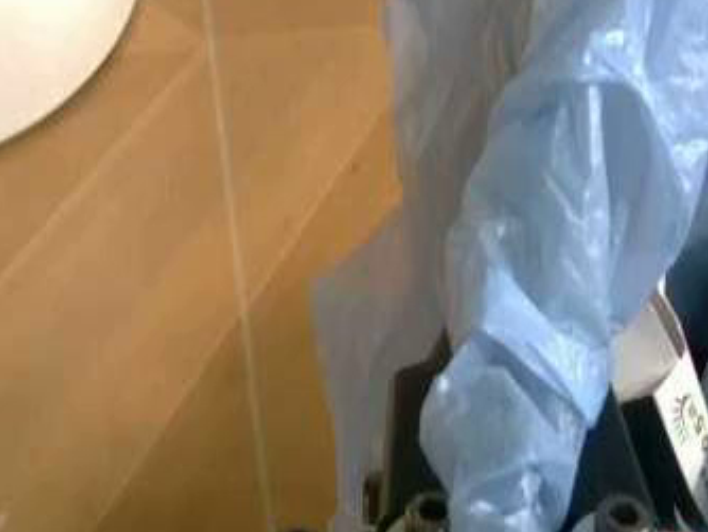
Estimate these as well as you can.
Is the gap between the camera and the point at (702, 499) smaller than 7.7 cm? no
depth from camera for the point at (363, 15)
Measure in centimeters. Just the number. 61.0
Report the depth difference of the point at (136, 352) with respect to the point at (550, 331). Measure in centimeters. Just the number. 35.8
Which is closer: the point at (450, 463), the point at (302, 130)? point at (450, 463)
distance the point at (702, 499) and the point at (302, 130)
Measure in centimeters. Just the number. 42.9
